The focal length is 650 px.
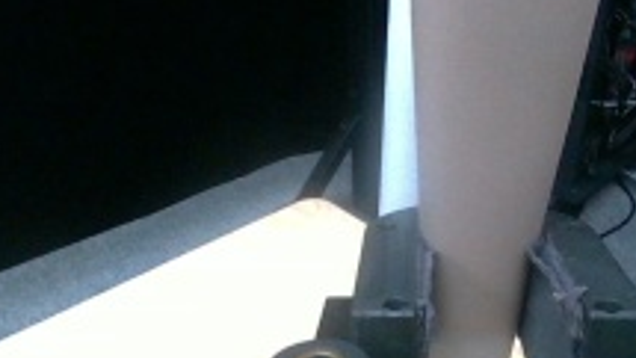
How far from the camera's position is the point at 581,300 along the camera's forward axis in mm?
73

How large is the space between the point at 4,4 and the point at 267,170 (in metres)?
0.819

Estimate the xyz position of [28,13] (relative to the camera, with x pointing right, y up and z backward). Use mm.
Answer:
(-544, 312, -1348)

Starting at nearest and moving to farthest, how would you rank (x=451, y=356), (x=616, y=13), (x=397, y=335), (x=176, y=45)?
(x=397, y=335) < (x=451, y=356) < (x=176, y=45) < (x=616, y=13)

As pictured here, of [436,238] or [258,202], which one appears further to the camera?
[258,202]

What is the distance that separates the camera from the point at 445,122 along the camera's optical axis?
77 millimetres

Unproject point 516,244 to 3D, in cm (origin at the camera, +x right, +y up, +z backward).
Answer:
(2.7, -0.9, -8.4)

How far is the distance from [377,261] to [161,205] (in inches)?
65.17

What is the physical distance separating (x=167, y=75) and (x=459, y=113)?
155.4 centimetres

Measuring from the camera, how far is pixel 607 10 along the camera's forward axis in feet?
5.225

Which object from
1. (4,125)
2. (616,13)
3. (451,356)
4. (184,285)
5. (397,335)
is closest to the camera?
(397,335)

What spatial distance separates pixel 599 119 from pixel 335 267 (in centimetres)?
129.8

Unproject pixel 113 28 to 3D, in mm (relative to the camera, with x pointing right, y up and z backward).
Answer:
(-419, 313, -1457)

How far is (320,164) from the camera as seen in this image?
1.557 metres

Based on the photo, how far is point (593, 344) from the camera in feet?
0.227

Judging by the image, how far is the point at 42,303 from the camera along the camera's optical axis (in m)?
1.463

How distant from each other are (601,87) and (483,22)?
1753 mm

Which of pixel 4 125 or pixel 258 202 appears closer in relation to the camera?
pixel 4 125

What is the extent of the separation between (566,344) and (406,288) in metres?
0.020

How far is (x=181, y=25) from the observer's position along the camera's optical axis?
5.090ft

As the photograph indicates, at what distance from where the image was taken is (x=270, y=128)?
71.76 inches

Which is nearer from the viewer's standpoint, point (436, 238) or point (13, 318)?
point (436, 238)

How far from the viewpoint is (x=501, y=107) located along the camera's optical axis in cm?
7.3
